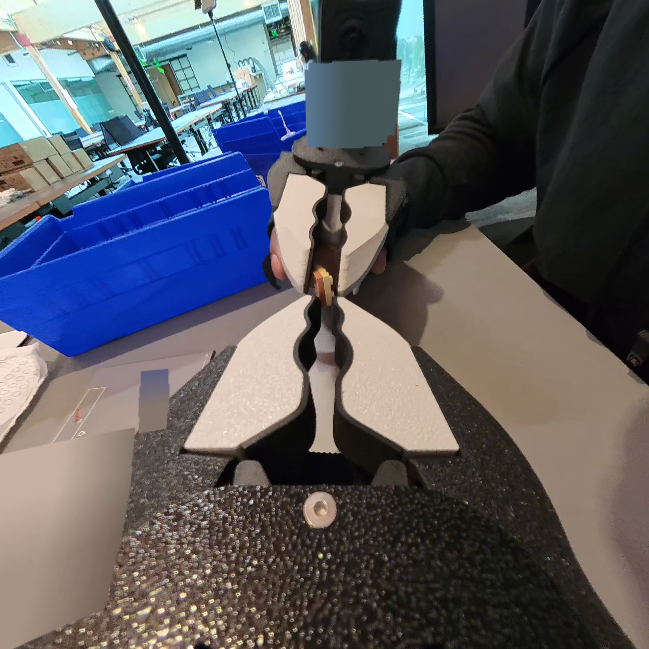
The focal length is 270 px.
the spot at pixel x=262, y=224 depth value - 274 millimetres
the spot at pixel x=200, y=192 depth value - 410 millimetres
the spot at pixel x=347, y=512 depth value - 49 millimetres
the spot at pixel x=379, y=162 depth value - 191 millimetres
